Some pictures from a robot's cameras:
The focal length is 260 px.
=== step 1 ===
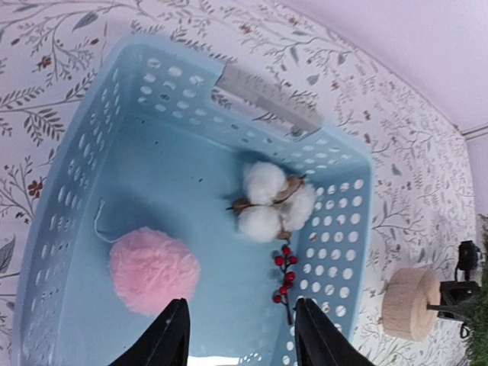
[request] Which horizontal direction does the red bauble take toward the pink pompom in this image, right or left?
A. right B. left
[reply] B. left
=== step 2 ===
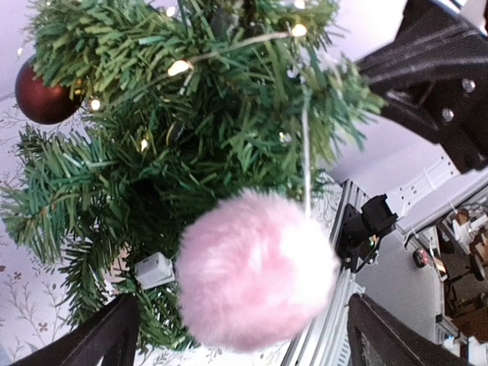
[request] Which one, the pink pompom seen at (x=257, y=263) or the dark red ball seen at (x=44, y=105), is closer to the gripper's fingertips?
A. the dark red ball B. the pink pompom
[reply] B. the pink pompom
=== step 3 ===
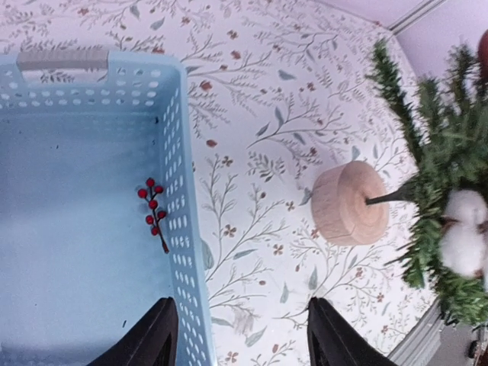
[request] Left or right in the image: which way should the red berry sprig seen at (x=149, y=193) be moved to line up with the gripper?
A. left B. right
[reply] B. right
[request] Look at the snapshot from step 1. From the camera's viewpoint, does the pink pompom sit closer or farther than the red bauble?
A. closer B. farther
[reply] A. closer
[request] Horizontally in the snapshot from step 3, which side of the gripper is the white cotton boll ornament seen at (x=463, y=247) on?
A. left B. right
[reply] B. right
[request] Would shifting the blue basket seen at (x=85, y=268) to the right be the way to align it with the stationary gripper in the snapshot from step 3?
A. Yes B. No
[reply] A. Yes
